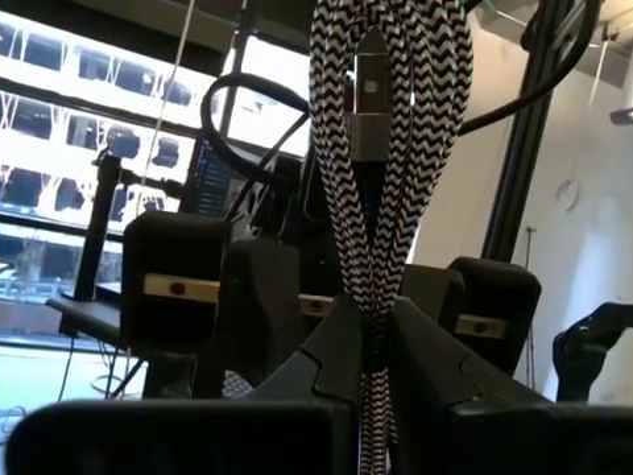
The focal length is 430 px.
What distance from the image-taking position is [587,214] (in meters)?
3.169

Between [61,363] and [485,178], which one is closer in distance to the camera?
[61,363]

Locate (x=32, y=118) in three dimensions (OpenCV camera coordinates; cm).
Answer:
(-188.5, -79.1, 287.6)

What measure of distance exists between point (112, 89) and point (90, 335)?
7.988ft

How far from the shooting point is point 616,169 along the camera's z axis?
3.037m

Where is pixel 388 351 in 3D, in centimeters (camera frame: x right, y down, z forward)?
(1.5, 2.4, 9.0)

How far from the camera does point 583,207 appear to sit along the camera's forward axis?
10.449ft

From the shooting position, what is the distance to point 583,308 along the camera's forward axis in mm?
3217

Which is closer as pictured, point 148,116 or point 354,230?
point 354,230

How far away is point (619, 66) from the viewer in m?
3.040

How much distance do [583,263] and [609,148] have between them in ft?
2.865

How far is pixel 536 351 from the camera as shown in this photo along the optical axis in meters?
3.411

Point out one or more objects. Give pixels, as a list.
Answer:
- black-and-white braided USB cable [381, 198]

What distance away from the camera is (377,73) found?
0.087 m

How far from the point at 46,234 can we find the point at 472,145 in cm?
321.4

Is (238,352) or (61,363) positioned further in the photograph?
(61,363)

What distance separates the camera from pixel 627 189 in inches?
118.06

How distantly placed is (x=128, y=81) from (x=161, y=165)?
1.986 ft
